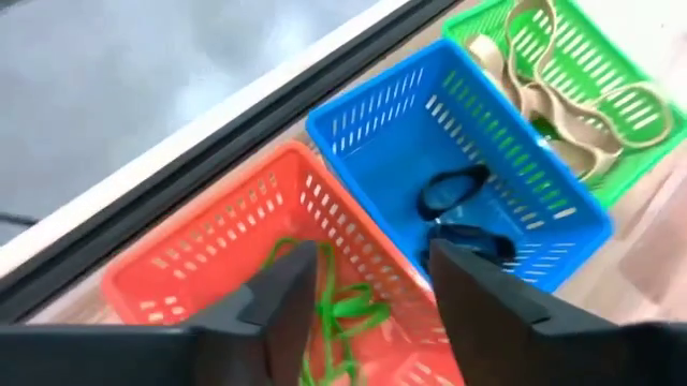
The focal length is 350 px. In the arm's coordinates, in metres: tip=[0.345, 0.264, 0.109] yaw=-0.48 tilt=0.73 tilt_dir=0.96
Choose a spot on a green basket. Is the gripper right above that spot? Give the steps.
Green basket: pixel (590, 69)
Going straight down, the gripper lands at: (341, 292)
Gap right in the picture: about 0.183 m
Gap up in the picture: about 0.160 m
Picture right, in the arm's axes = (cos(yaw), sin(yaw)) = (cos(-0.48), sin(-0.48)) = (0.887, -0.462)
Picture up, in the arm's axes = (-sin(yaw), cos(yaw)) = (0.462, 0.887)
Move = gap right * picture right + gap up * picture up = 0.183 * (0.887, -0.462) + 0.160 * (0.462, 0.887) = (0.236, 0.057) m
Goal = tip + move = (0.345, 0.264) + (0.236, 0.057) = (0.581, 0.321) m
Length of the move = sqrt(0.236^2 + 0.057^2) = 0.243 m
Lined up (within 0.02 m)? 0.243 >= 0.02, so no
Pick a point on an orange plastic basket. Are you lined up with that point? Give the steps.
Orange plastic basket: pixel (199, 255)
Going straight down, the gripper lands at: (341, 292)
Gap right in the picture: about -0.079 m
Gap up in the picture: about 0.016 m
Picture right, in the arm's axes = (cos(yaw), sin(yaw)) = (cos(-0.48), sin(-0.48)) = (0.887, -0.462)
Picture up, in the arm's axes = (-sin(yaw), cos(yaw)) = (0.462, 0.887)
Move = gap right * picture right + gap up * picture up = -0.079 * (0.887, -0.462) + 0.016 * (0.462, 0.887) = (-0.063, 0.051) m
Goal = tip + move = (0.345, 0.264) + (-0.063, 0.051) = (0.282, 0.315) m
Length of the move = sqrt((-0.063)^2 + 0.051^2) = 0.081 m
Lined up (within 0.02 m)? 0.081 >= 0.02, so no
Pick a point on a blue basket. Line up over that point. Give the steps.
Blue basket: pixel (423, 122)
Going straight down, the gripper lands at: (341, 292)
Gap right in the picture: about 0.060 m
Gap up in the picture: about 0.121 m
Picture right, in the arm's axes = (cos(yaw), sin(yaw)) = (cos(-0.48), sin(-0.48)) = (0.887, -0.462)
Picture up, in the arm's axes = (-sin(yaw), cos(yaw)) = (0.462, 0.887)
Move = gap right * picture right + gap up * picture up = 0.060 * (0.887, -0.462) + 0.121 * (0.462, 0.887) = (0.109, 0.080) m
Goal = tip + move = (0.345, 0.264) + (0.109, 0.080) = (0.454, 0.344) m
Length of the move = sqrt(0.109^2 + 0.080^2) = 0.135 m
Lined up before moving (within 0.02 m)? 0.135 >= 0.02, so no
